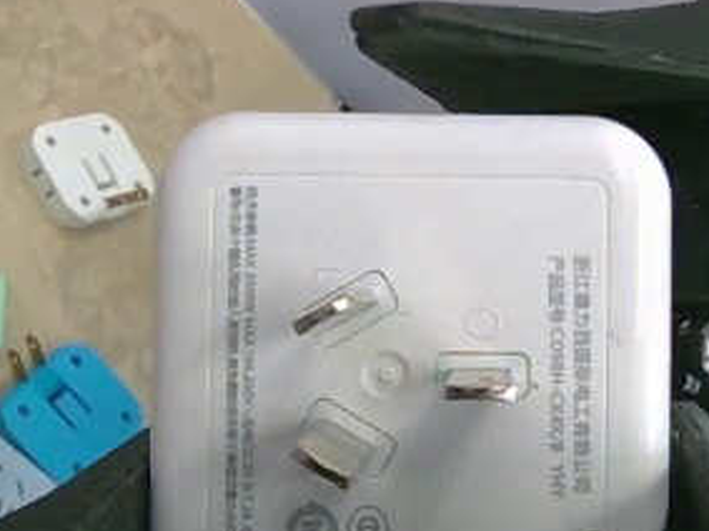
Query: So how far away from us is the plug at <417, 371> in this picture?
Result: About 11.5 cm
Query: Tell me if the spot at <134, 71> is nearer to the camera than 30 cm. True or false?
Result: False
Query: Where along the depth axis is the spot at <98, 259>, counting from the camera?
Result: About 59.2 cm
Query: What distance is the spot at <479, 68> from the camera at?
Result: About 16.6 cm
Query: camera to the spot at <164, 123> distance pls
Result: About 67.4 cm
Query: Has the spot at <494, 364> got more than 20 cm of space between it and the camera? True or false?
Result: False
